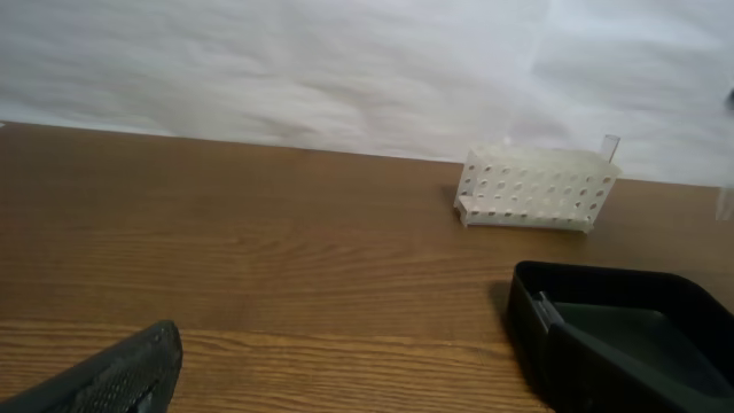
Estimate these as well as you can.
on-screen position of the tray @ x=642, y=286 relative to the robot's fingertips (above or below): Above.
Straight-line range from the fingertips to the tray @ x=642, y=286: 37.9 cm.
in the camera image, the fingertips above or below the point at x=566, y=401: Above.
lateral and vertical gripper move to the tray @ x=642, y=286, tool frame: Right: 26.7 cm / down: 15.1 cm.
